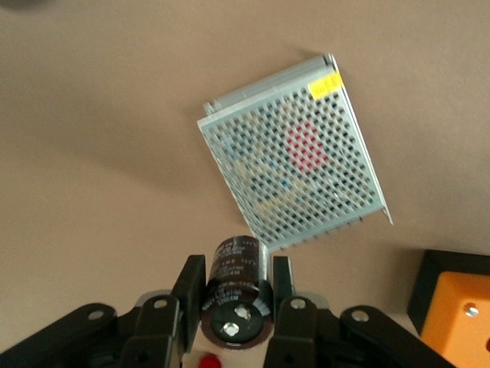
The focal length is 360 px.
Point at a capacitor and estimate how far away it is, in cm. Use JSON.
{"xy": [235, 318], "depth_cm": 13.9}
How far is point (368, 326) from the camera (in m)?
0.104
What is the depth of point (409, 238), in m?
0.304
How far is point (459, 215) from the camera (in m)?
0.297
